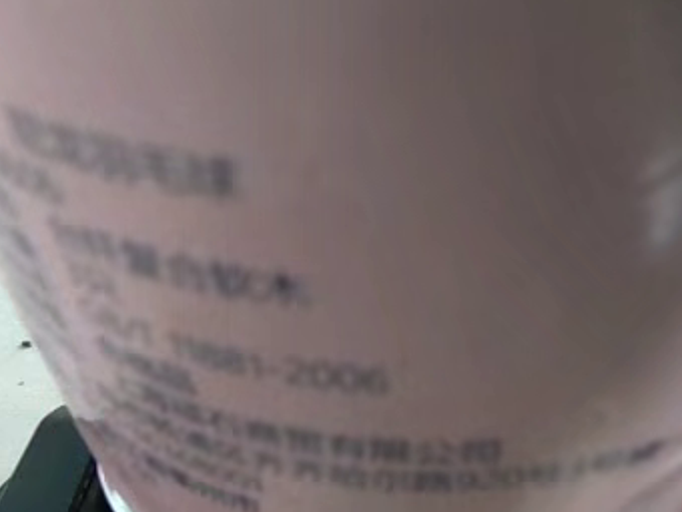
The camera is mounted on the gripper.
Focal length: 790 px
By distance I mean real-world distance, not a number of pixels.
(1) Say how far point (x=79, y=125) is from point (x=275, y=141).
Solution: 0.012 meters.
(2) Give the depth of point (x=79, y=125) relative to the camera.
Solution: 0.045 meters.
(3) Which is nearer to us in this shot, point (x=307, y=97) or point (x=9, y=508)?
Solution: Point (x=307, y=97).
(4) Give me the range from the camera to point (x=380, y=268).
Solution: 0.044 meters.
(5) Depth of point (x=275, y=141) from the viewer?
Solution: 0.041 meters.
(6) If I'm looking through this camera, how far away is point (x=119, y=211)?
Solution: 0.047 meters.
